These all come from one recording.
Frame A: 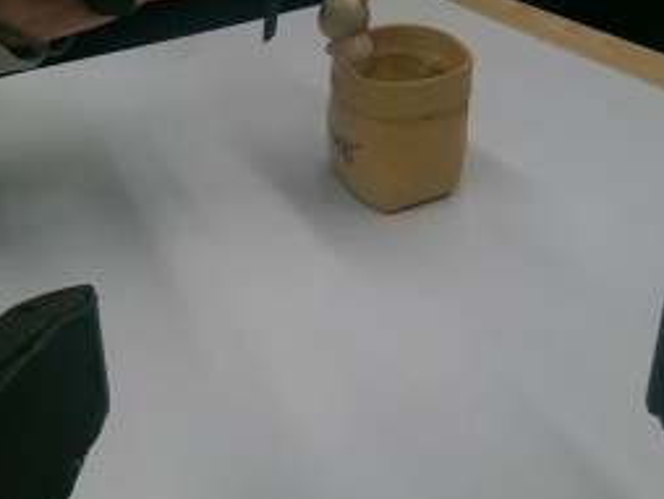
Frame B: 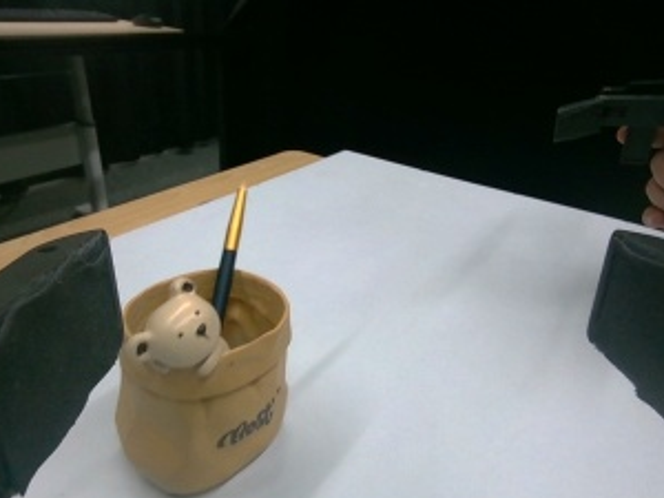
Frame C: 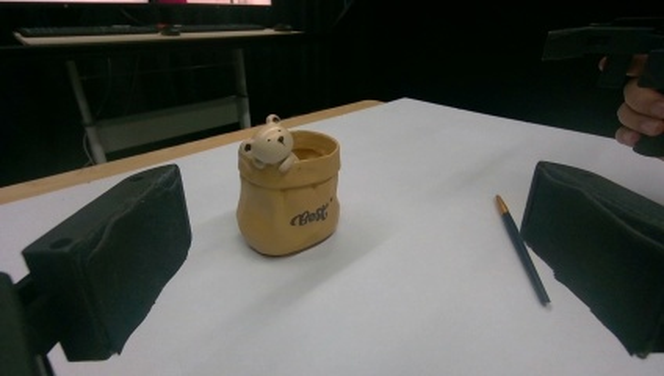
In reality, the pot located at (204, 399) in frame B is 7.5 centimetres wide.
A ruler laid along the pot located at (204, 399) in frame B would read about 10.6 centimetres.
